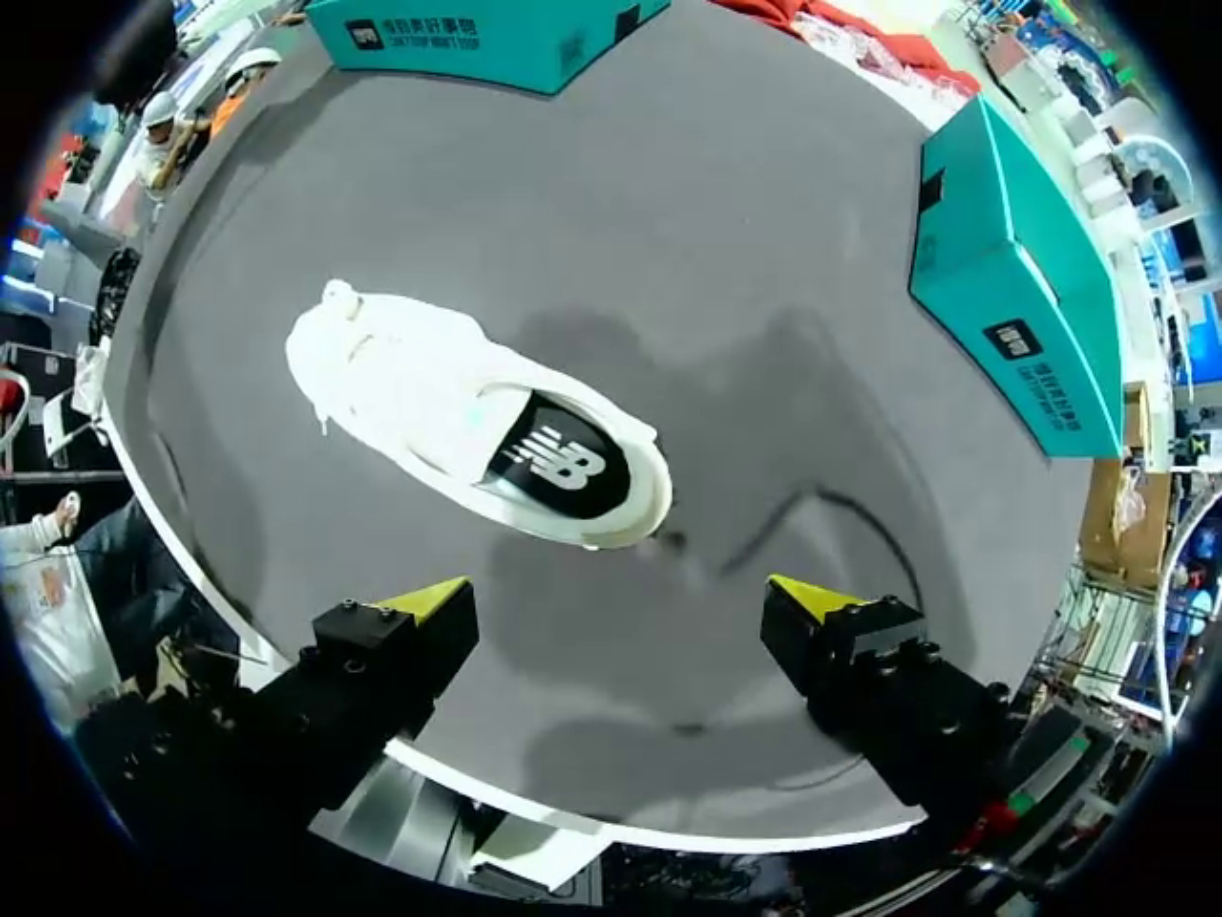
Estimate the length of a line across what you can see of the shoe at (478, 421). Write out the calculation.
Real size ≈ 7.9 cm
Edges: (441, 492), (515, 354)
Size in the image = √((515 - 441)² + (492 - 354)²) = 157 px
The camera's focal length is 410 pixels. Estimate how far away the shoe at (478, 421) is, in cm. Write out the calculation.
Distance = focal length · real size / size in the image = 410 · 7.9 / 157 = 20.6 cm
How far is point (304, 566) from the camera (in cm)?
26.6
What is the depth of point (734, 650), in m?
0.29
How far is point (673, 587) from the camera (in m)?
0.28
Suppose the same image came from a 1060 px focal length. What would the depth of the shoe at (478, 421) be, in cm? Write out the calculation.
Distance = focal length · real size / size in the image = 1060 · 7.9 / 157 = 53.3 cm
